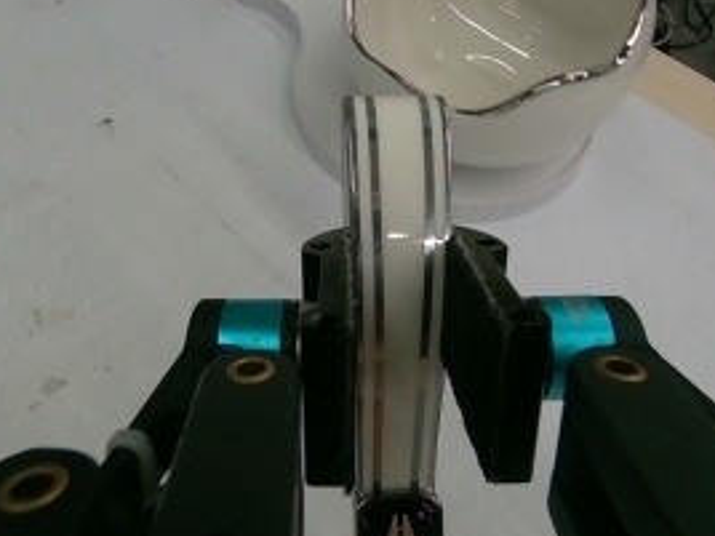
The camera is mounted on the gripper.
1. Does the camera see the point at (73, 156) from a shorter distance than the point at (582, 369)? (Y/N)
N
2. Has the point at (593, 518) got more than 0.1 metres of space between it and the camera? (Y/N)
N
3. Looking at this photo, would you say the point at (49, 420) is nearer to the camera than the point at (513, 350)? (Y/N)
N
